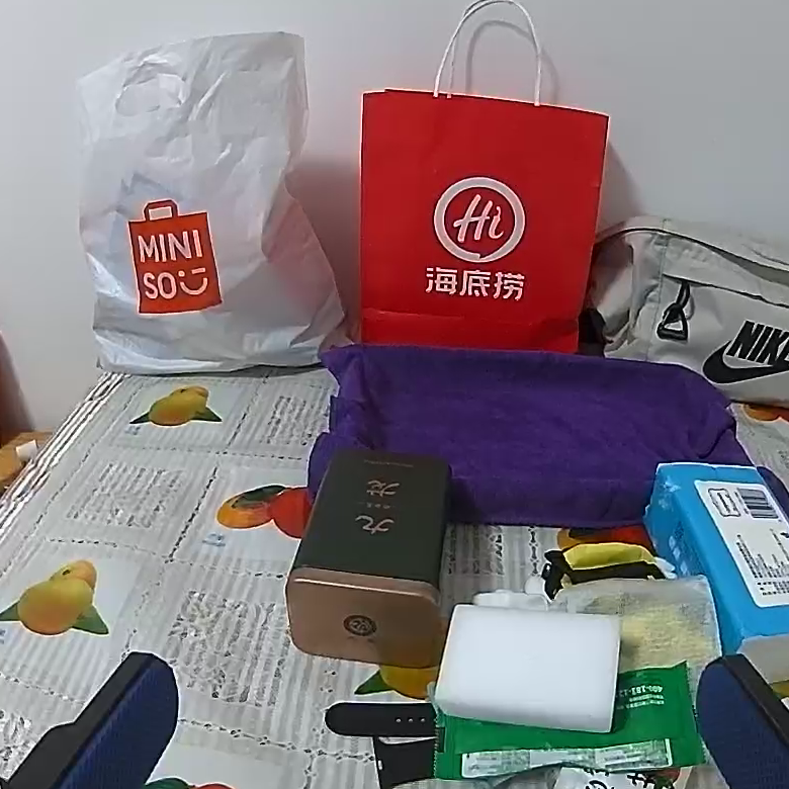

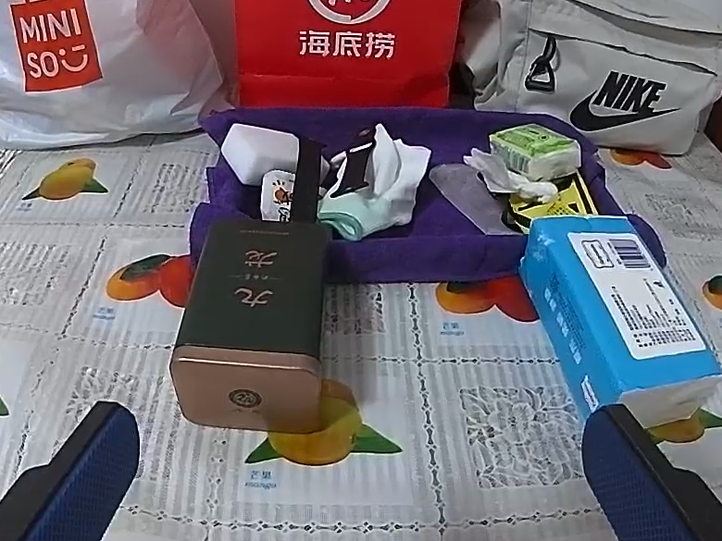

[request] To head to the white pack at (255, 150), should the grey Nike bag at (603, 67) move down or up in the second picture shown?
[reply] Down
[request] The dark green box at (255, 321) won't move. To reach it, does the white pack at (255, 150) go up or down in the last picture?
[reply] Down
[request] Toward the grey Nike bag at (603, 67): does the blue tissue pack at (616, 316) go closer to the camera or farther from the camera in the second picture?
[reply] Farther
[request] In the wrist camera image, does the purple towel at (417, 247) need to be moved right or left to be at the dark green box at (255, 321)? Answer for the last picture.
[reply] Left
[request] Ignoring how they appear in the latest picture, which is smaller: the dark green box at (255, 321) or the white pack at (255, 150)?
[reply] The white pack
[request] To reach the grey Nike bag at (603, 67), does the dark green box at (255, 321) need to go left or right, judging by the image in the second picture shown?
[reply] Right
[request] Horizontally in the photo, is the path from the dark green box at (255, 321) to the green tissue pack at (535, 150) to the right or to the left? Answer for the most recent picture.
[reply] Right
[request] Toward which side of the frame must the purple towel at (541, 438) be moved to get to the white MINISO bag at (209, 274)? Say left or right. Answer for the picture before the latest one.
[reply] Left
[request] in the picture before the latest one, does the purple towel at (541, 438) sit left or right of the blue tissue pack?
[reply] Left
